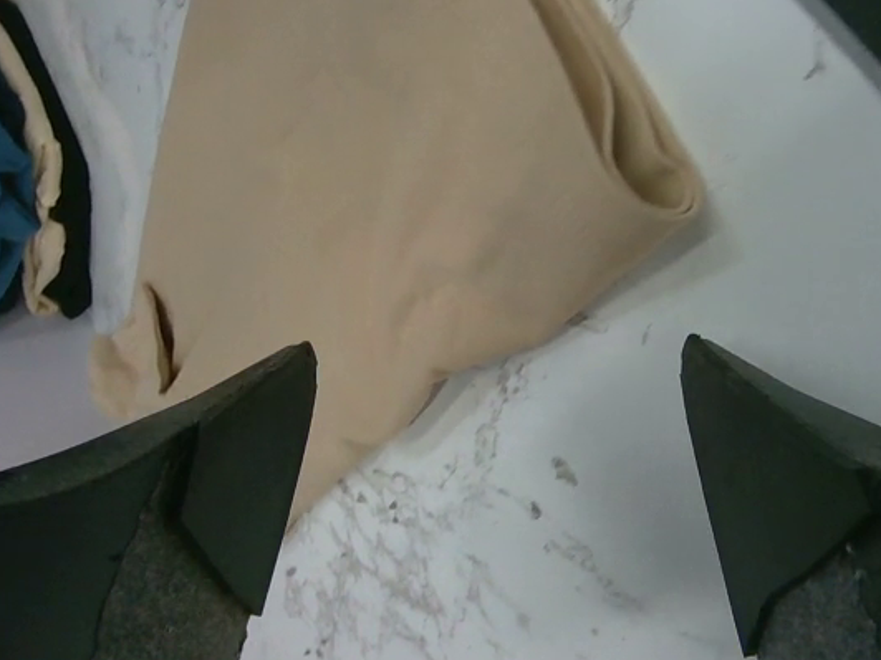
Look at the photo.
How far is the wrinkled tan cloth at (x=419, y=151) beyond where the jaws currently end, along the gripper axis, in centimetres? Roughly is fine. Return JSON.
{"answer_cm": 10}
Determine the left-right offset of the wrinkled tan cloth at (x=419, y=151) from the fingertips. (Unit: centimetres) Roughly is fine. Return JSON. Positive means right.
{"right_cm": -3}
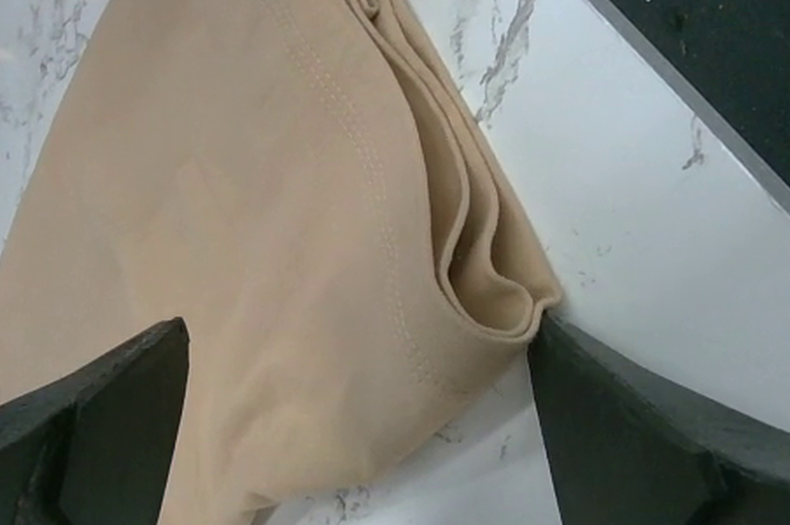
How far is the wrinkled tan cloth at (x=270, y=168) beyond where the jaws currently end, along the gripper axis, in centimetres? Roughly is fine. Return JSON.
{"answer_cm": 7}
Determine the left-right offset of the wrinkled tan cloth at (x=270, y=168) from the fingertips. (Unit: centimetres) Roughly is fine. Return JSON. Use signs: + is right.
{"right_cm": -3}
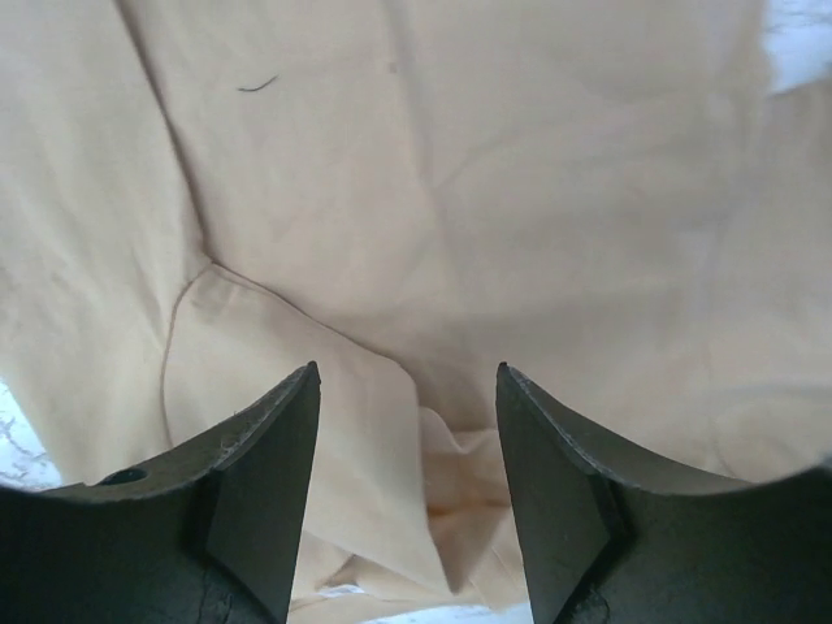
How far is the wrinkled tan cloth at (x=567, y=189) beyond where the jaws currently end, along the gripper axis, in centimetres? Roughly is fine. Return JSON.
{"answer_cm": 10}
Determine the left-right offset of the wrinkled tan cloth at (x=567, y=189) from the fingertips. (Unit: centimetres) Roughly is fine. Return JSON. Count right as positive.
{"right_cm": 7}
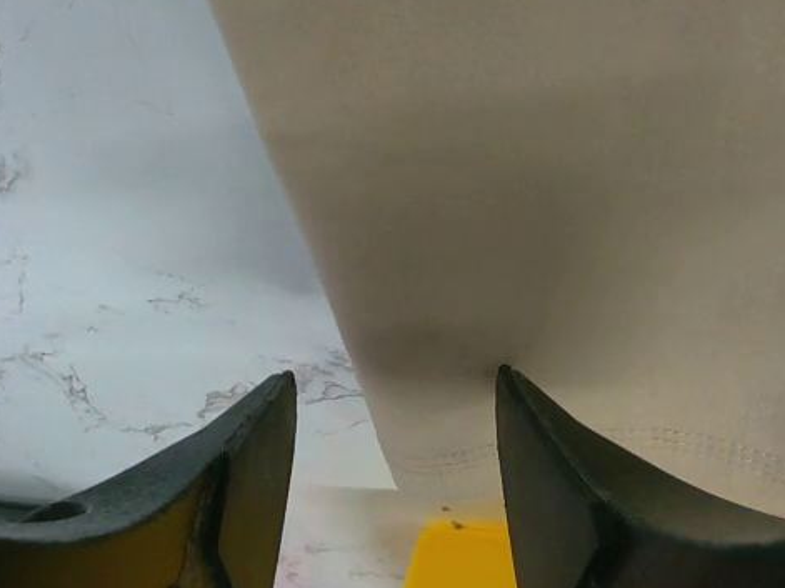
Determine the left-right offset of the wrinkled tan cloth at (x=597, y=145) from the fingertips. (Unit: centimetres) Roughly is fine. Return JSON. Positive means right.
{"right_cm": 4}
